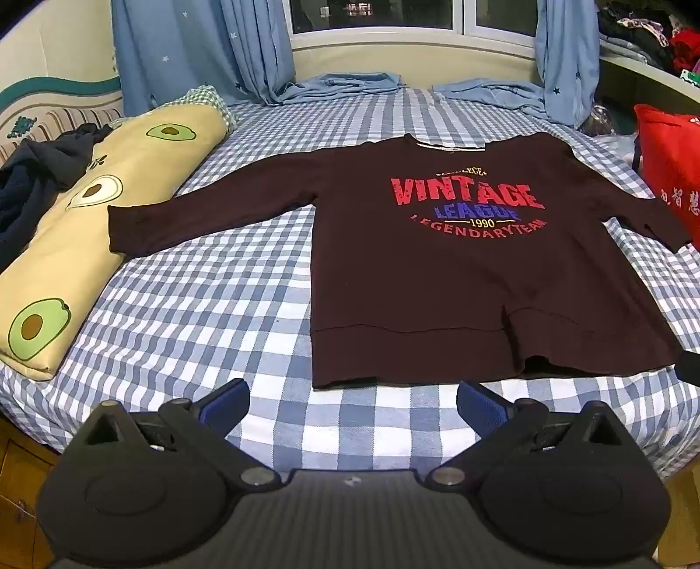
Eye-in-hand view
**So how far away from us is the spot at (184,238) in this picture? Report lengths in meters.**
0.516 m

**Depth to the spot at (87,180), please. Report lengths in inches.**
20.4 in

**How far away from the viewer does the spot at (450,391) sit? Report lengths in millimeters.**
300 mm

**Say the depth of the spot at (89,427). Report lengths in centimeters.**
6.5 cm

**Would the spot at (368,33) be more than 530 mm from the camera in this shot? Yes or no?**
yes

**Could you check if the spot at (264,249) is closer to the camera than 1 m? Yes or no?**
yes

